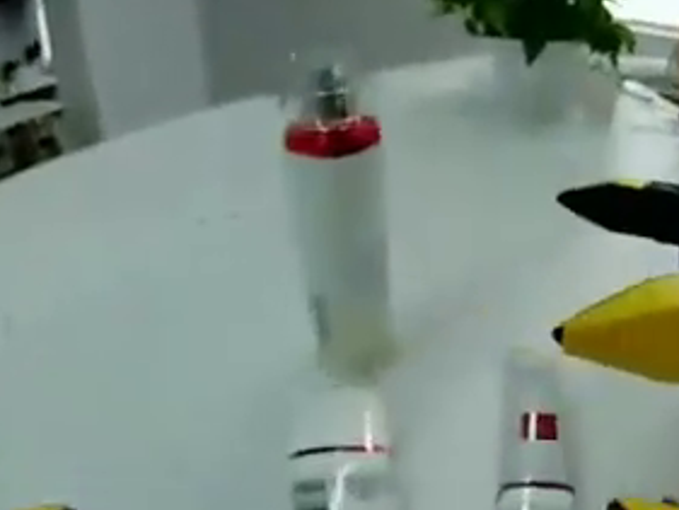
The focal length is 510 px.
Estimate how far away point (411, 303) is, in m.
0.331
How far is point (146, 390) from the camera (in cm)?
27.5
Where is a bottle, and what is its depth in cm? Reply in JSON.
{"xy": [334, 143], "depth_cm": 22.3}
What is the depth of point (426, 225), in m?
0.429
